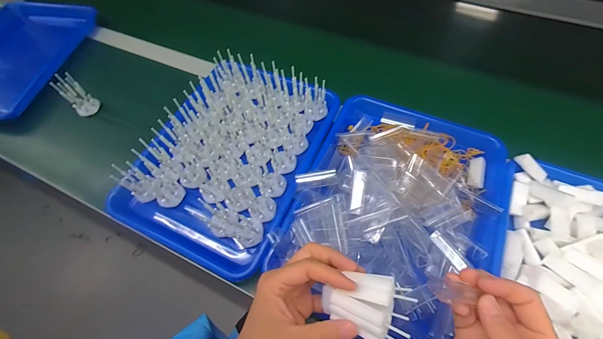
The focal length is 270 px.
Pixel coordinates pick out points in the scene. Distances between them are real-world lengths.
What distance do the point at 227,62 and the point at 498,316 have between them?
0.48 meters

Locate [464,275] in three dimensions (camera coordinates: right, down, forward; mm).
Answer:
(133, 86, 223)

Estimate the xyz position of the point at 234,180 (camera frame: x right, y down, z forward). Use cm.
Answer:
(-10.2, 1.7, 41.7)

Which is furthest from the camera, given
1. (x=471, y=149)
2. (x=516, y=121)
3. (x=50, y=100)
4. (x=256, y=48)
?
(x=256, y=48)

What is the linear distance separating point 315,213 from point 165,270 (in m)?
1.36

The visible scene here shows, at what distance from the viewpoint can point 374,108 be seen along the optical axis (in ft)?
1.53

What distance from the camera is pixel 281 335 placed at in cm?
21.4

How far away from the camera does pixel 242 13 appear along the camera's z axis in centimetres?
165.1

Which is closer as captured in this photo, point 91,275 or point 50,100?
point 50,100

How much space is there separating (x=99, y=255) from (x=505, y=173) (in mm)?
1497

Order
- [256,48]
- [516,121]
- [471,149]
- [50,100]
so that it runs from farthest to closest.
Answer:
[256,48] > [516,121] > [50,100] > [471,149]

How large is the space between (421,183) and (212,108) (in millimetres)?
348

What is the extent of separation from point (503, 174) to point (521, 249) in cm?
10.4

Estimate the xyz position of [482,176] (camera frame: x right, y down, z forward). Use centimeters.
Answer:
(26.0, 1.0, 39.4)

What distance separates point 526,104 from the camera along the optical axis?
3.500 ft

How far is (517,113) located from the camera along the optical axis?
3.570 ft

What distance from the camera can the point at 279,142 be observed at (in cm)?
43.7

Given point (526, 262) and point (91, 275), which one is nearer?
point (526, 262)

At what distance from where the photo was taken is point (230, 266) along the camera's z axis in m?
0.36

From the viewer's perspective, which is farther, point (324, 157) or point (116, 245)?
point (116, 245)

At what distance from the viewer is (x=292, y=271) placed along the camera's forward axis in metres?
0.23

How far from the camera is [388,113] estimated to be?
0.46 metres

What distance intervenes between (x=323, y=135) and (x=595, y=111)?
1091mm
